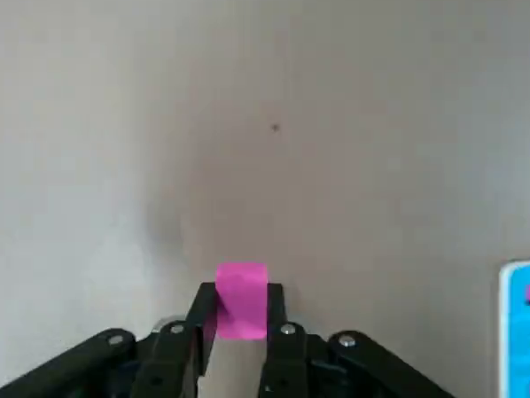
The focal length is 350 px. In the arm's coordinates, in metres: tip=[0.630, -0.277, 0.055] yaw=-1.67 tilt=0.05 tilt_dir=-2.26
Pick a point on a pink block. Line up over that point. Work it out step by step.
Pink block: at (243, 280)
Going straight down, the gripper lands at: (243, 301)
Error right in the picture ≈ 0.001 m
Error up in the picture ≈ 0.013 m
Picture right, in the arm's axes = (cos(yaw), sin(yaw)) = (cos(-1.67), sin(-1.67)) = (-0.099, -0.995)
Picture up, in the arm's axes = (-sin(yaw), cos(yaw)) = (0.995, -0.099)
Move = error right × picture right + error up × picture up = 0.001 × (-0.099, -0.995) + 0.013 × (0.995, -0.099) = (0.013, -0.002) m
Target = tip + move = (0.630, -0.277) + (0.013, -0.002) = (0.643, -0.279) m
Length of the move = √(0.013² + (-0.002)²) = 0.013 m
Lined up already (within 0.02 m)? 0.013 < 0.02, so yes
